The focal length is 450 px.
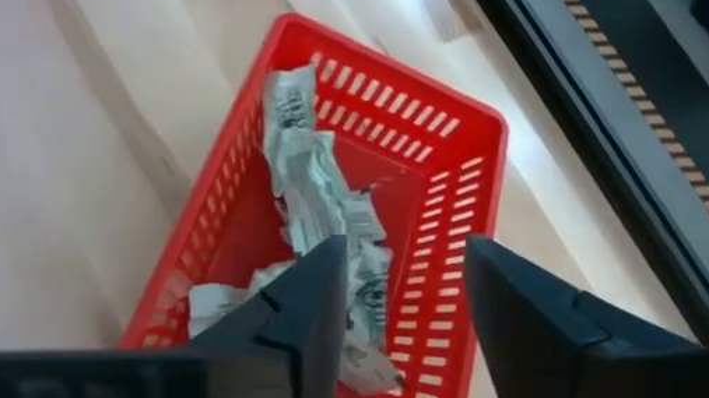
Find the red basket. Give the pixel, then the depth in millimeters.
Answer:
(449, 143), 222 millimeters

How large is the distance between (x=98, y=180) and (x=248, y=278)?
0.075 meters

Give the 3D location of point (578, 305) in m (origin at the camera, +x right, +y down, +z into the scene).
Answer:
(0.035, 0.017, 0.070)

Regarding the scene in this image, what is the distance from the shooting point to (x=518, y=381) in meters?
0.079

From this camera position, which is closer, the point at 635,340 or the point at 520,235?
the point at 635,340

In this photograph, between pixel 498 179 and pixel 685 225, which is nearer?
pixel 498 179

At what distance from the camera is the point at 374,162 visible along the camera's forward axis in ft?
0.780

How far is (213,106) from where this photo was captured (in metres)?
0.221

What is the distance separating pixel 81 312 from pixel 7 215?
0.047 metres

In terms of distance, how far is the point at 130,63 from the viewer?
0.704 feet

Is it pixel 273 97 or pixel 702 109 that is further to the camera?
pixel 702 109

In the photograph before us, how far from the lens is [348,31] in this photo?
0.857ft

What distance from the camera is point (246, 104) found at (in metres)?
0.168

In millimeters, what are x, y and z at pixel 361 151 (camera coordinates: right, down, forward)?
(4, -25, 237)

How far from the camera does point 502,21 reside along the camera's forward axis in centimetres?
29.8

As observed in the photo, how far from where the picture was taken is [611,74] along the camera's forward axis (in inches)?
63.99

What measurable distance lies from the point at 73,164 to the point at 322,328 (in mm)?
167

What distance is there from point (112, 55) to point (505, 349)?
21.3 cm
